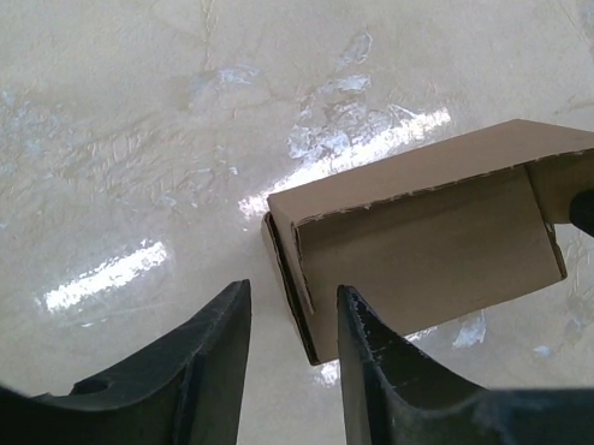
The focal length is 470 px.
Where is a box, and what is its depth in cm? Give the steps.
Position in the image: (438, 230)
Opposite edges: (435, 145), (488, 306)
Size in the image = sqrt((488 - 435)^2 + (306 - 145)^2) = 169 px
Real size ≈ 6.6 cm
Distance = focal length * real size / size in the image = 470 * 6.6 / 169 = 18.4 cm
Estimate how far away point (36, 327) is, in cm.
25.7
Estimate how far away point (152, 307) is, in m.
0.27
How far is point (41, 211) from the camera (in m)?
0.26
